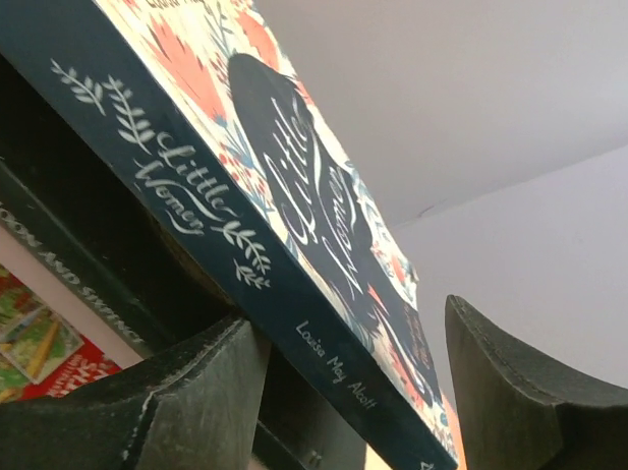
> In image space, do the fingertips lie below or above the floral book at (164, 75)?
The fingertips appear below the floral book at (164, 75) in the picture.
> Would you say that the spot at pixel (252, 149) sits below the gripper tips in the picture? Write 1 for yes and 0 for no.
0.
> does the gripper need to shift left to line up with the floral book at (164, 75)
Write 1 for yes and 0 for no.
1
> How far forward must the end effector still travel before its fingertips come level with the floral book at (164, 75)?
Looks like 0.010 metres.
